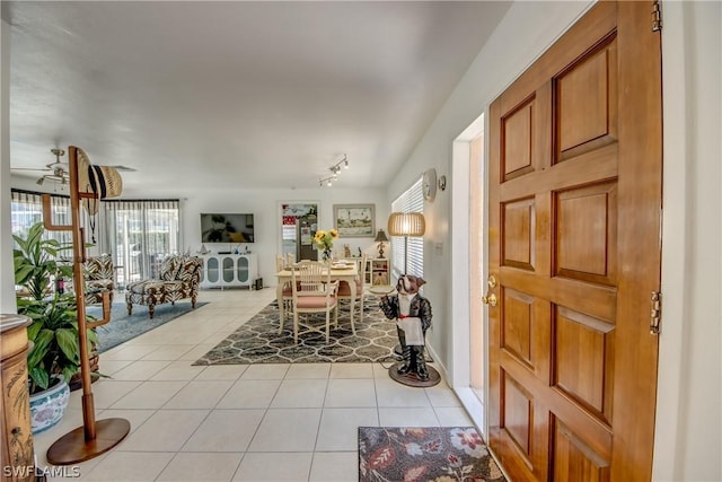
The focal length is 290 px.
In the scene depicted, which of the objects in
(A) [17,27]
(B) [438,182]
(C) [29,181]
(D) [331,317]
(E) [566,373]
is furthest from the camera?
(C) [29,181]

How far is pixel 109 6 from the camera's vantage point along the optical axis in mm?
1381

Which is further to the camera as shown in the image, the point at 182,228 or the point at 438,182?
the point at 182,228

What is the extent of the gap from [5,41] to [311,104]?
5.62ft

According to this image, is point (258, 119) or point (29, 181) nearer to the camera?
point (258, 119)

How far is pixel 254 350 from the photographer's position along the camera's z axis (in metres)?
3.20

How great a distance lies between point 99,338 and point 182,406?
2.45 meters

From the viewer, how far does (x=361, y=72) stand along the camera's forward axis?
6.51 feet

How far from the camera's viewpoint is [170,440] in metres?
1.81

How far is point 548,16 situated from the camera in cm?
115

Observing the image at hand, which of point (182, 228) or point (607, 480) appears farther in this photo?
point (182, 228)

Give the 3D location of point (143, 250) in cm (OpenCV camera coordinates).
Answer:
(-512, 21, 694)

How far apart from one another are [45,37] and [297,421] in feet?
8.82

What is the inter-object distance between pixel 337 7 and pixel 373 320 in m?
3.66

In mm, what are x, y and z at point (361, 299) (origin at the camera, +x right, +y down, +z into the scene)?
(8, 827, 4152)

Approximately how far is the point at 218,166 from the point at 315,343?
322cm

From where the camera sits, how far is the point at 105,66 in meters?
1.88

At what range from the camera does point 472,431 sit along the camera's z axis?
186 cm

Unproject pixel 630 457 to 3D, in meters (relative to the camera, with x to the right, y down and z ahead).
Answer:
(0.75, 0.60, 0.82)

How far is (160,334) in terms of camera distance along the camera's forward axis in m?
3.77

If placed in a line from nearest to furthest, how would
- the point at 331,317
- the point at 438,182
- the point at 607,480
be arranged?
1. the point at 607,480
2. the point at 438,182
3. the point at 331,317

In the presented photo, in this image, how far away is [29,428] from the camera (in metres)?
1.33

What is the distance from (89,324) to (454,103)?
2.90 meters
